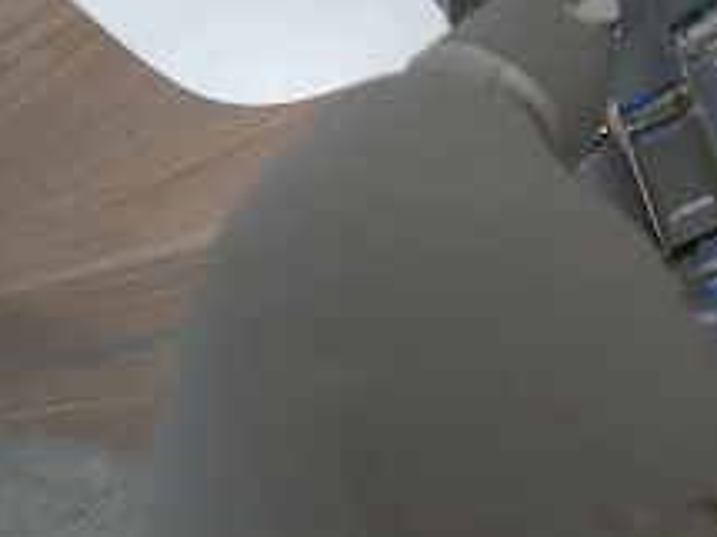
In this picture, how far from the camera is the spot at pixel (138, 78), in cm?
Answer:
30.5 cm
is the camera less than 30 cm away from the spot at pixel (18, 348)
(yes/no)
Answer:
No
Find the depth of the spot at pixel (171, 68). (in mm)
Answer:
257 mm
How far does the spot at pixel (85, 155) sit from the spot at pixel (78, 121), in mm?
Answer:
26 mm
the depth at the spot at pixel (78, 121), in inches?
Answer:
13.5 in
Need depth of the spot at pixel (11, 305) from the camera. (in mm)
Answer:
558 mm
